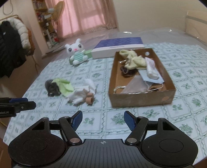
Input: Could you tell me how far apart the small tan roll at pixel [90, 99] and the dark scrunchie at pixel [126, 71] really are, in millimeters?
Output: 202
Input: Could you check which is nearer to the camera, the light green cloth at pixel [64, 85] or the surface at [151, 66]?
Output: surface at [151, 66]
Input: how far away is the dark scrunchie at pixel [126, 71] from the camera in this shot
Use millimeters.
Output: 416
